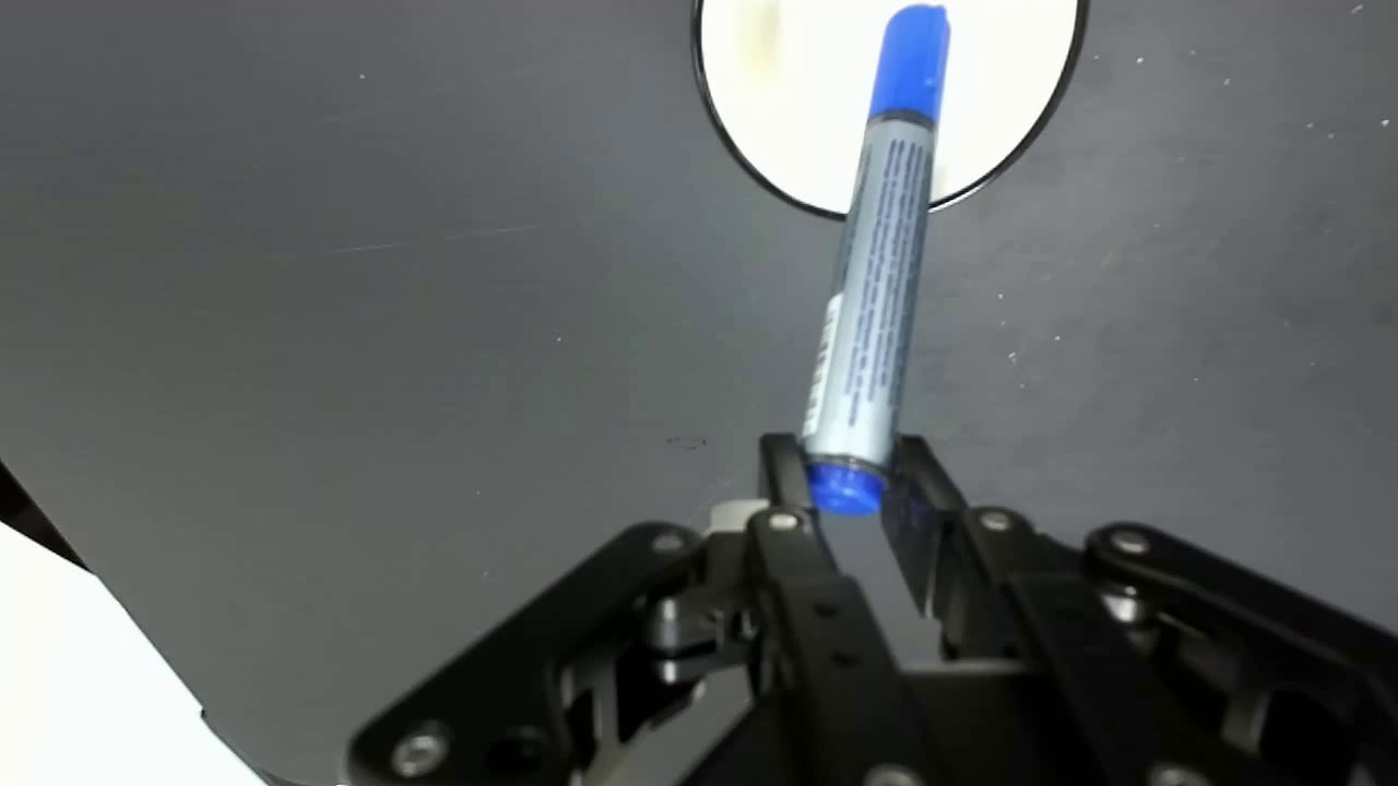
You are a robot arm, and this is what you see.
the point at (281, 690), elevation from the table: 0.000 m.
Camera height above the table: 0.311 m.
